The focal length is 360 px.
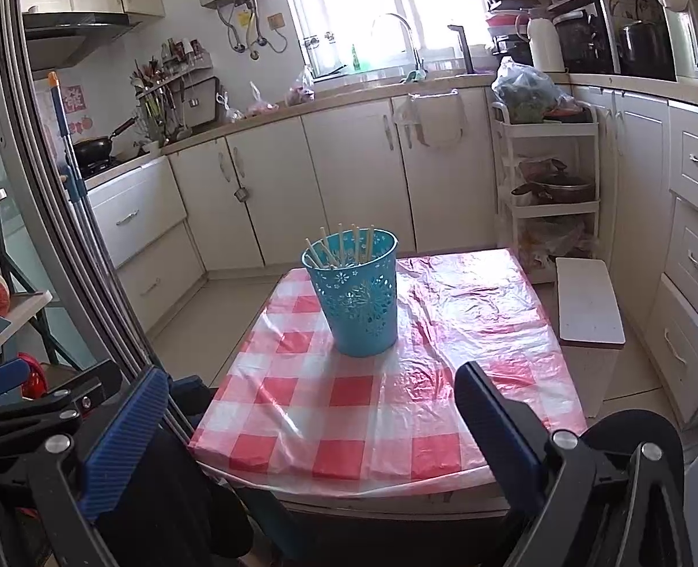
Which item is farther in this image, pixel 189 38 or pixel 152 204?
pixel 189 38

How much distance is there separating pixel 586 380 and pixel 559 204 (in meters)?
0.64

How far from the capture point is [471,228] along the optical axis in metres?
1.43

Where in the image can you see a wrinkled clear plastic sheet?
(473, 311)

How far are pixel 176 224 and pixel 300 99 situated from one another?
0.87 metres

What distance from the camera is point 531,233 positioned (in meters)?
1.20

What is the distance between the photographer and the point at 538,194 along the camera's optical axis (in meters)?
1.08

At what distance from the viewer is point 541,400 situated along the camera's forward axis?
37.2 cm

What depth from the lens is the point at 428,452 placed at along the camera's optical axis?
356 mm

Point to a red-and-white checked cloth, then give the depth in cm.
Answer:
[370, 420], 41.7 cm

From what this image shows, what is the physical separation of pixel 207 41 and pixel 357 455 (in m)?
2.18

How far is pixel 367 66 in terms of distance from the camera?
5.454ft

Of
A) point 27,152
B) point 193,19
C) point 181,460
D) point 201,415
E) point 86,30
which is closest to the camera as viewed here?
point 181,460

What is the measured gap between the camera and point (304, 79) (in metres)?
1.52

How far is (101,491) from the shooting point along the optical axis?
0.06 meters

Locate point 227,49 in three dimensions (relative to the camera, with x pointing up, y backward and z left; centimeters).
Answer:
(134.4, -162.5, 66.4)

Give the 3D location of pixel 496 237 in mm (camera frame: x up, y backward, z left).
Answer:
(191, -1425, -636)

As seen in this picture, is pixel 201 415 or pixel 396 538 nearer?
pixel 396 538

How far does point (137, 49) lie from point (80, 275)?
6.760 feet
